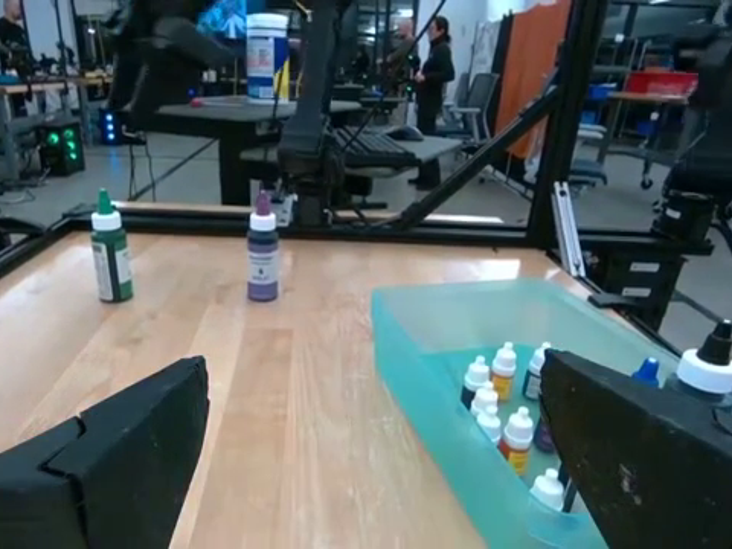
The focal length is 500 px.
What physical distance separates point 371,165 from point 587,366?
90.6 centimetres

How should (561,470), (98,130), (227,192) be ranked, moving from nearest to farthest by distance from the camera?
(561,470) < (227,192) < (98,130)

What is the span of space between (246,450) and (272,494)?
0.044 meters

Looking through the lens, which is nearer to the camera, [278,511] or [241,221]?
[278,511]

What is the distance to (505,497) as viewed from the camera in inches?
10.15

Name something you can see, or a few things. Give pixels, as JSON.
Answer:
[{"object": "tray", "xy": [420, 330]}]

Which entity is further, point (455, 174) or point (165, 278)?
point (455, 174)

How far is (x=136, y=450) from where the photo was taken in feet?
0.230

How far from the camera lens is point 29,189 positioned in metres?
3.357

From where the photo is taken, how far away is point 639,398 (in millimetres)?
81

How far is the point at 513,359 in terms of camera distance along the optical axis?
0.404m

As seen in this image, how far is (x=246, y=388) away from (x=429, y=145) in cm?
100.8

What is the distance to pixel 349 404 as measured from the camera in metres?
0.388

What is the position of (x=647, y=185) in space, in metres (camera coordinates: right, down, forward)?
(2.130, -0.679, 3.932)

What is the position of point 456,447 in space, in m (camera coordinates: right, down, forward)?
(0.055, 0.106, 0.307)

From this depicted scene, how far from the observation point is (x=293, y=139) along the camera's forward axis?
2.275 ft

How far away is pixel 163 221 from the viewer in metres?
0.746

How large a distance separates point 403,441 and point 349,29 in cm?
63.5
